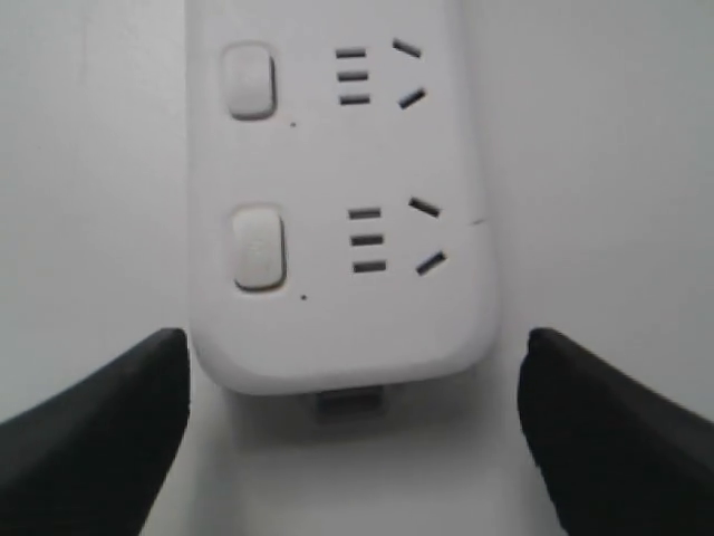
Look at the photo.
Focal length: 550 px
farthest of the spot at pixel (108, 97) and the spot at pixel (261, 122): The spot at pixel (108, 97).
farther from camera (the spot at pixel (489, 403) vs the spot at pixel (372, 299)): The spot at pixel (489, 403).
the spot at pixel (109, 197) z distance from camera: 15.9cm.
